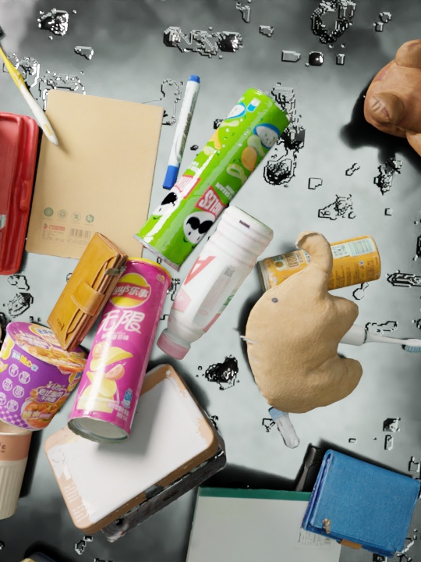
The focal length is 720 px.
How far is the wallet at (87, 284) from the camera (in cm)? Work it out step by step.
Edges: (113, 243), (59, 342)
Physical size parallel to the image plane ≈ 13.5 cm
Size in the image = √((113 − 59)² + (342 − 243)²) = 113 px
Depth = focal length × physical size ÷ size in the image = 720 × 13.5 ÷ 113 = 86.0 cm
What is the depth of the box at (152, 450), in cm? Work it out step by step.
Edges: (67, 511), (210, 417)
Physical size parallel to the image plane ≈ 19.8 cm
Size in the image = √((210 − 67)² + (511 − 417)²) = 171 px
Depth = focal length × physical size ÷ size in the image = 720 × 19.8 ÷ 171 = 83.4 cm
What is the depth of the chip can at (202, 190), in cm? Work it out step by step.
Edges: (272, 98), (157, 253)
Physical size parallel to the image plane ≈ 23.8 cm
Size in the image = √((272 − 157)² + (253 − 98)²) = 193 px
Depth = focal length × physical size ÷ size in the image = 720 × 23.8 ÷ 193 = 88.8 cm
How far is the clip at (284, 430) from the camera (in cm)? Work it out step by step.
Edges: (273, 407), (295, 448)
Physical size parallel to the image plane ≈ 5.8 cm
Size in the image = √((295 − 273)² + (448 − 407)²) = 47 px
Depth = focal length × physical size ÷ size in the image = 720 × 5.8 ÷ 47 = 88.9 cm
